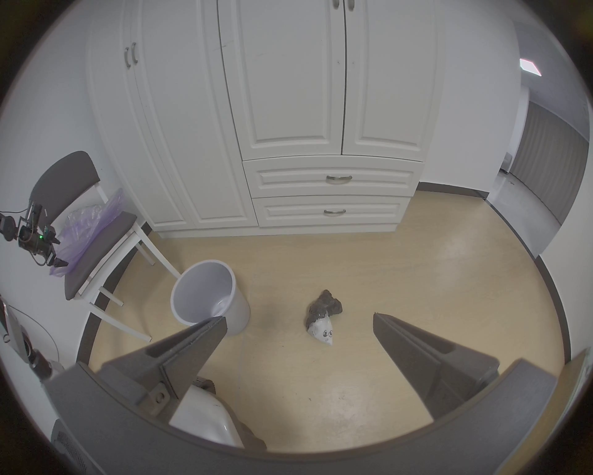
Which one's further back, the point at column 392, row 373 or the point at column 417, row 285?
The point at column 417, row 285
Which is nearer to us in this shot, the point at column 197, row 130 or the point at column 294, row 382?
The point at column 294, row 382
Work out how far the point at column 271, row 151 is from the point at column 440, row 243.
43.3 inches
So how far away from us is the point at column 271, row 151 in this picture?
22.6 inches
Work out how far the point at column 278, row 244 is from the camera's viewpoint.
34.6 inches
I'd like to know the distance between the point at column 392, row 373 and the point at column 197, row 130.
45.7 inches
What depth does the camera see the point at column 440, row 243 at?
31.5 inches
